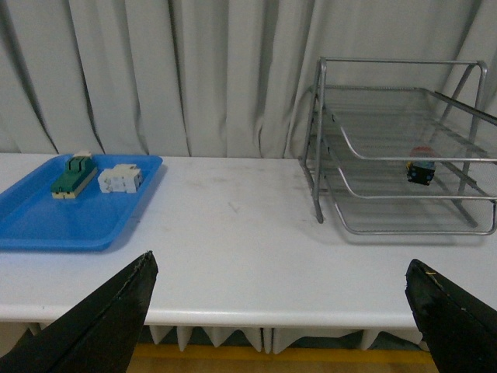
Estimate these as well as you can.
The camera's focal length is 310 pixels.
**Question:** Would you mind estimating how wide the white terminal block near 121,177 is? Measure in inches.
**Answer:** 3.3 inches

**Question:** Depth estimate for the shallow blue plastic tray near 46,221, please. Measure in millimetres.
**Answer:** 547 millimetres

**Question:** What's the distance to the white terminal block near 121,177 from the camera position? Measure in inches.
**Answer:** 24.3 inches

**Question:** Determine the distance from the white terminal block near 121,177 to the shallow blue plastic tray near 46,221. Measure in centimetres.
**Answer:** 15.0 centimetres

